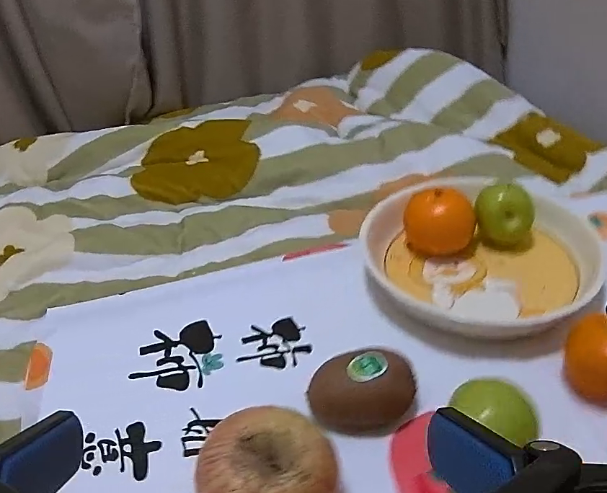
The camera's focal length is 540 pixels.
the depth at the point at (x=134, y=483)?
roughly 29.2 centimetres
Compute the depth of the point at (x=209, y=172) in camera coordinates.
roughly 100.5 centimetres
In this image, which is closer: the point at (x=378, y=92) or the point at (x=60, y=218)?
the point at (x=60, y=218)
From the camera, how far is the point at (x=70, y=378)?
roughly 37.1 centimetres
